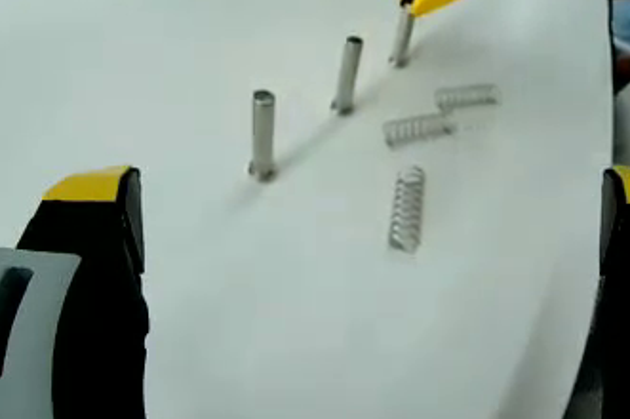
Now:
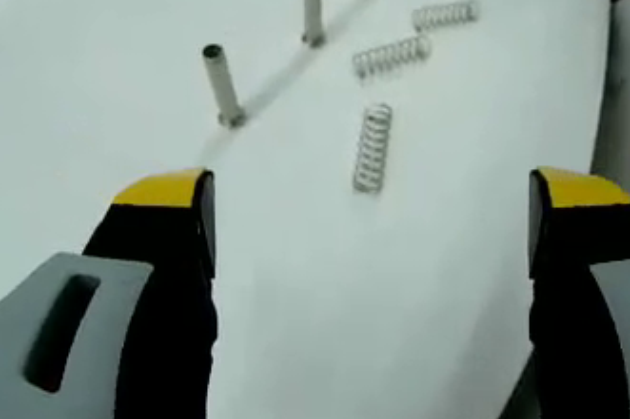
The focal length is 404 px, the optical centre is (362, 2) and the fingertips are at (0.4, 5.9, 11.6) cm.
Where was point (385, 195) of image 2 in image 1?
[421, 254]
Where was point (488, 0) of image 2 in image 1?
[506, 87]
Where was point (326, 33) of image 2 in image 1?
[355, 103]
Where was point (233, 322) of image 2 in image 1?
[276, 364]
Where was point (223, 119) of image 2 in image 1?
[254, 170]
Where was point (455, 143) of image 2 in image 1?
[484, 210]
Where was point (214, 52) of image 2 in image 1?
[264, 96]
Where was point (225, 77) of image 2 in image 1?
[269, 124]
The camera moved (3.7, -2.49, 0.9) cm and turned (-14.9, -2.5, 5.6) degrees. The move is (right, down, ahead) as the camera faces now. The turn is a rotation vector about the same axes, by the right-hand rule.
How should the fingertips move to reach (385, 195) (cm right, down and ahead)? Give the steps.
Same point in image 1: (421, 254)
Lens distortion: too large to triangulate
Depth by eye ≈ 19.5 cm
Right of the camera ≈ 1.2 cm
Down from the camera ≈ 10.2 cm
From the fingertips = (right, down, depth) - fingertips = (1.2, 10.2, 19.5) - (0.4, 5.9, 11.6) = (0.8, 4.3, 7.9) cm
Would the fingertips close on that exact spot? no
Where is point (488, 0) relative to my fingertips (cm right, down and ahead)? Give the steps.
Same point in image 1: (506, 87)
Lens distortion: too large to triangulate
Depth by eye ≈ 33.0 cm
Right of the camera ≈ 10.6 cm
Down from the camera ≈ -0.1 cm
From the fingertips = (right, down, depth) - fingertips = (10.6, -0.1, 33.0) - (0.4, 5.9, 11.6) = (10.2, -6.0, 21.4) cm
Would the fingertips close on that exact spot? no
